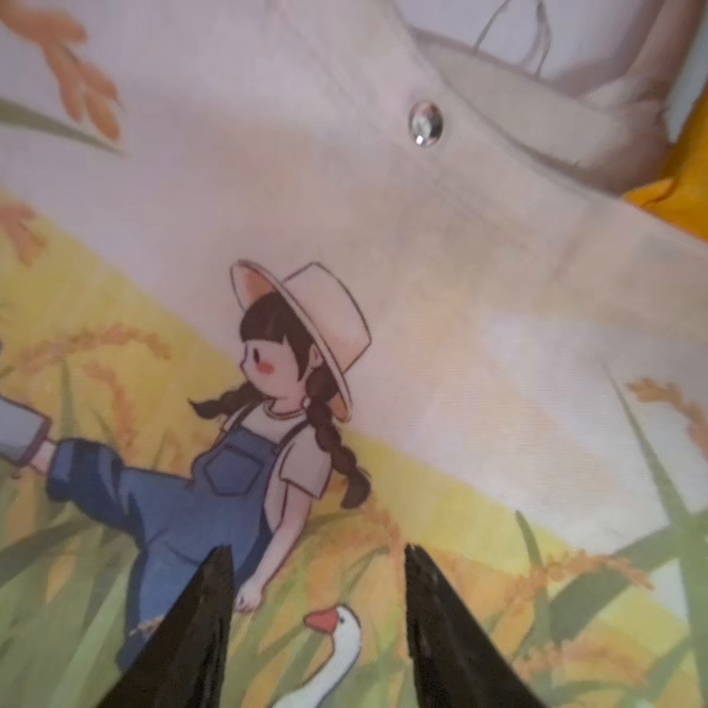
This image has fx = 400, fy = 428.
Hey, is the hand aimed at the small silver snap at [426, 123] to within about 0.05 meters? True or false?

False.

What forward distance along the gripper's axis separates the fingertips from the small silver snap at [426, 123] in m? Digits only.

0.069

